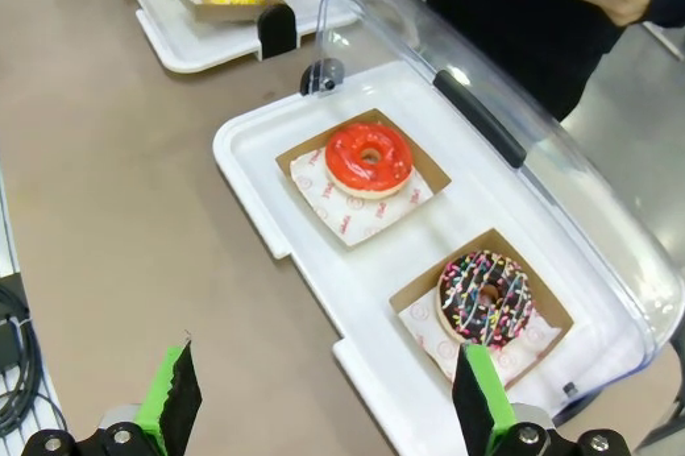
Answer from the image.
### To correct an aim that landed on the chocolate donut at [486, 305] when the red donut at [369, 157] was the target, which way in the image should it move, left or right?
left

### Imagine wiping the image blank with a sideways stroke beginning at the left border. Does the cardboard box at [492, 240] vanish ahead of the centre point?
no

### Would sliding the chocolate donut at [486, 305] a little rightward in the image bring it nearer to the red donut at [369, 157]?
no

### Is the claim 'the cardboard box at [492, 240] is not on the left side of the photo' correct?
yes

